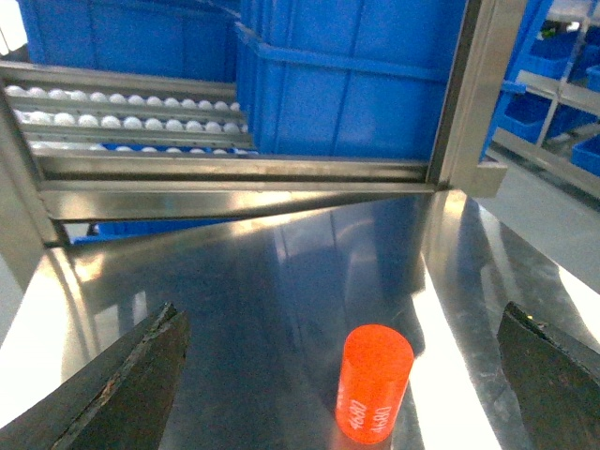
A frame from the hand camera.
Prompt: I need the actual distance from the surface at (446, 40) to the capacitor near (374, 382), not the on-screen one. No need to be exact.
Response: ~56 cm.

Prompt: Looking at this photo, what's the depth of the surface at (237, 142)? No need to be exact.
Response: ~67 cm.

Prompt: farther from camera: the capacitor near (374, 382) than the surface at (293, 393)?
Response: No.

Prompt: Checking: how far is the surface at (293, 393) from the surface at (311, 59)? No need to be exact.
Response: ~45 cm.

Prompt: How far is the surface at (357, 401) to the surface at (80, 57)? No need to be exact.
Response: ~96 cm.

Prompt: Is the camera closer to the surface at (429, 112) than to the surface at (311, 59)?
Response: No.

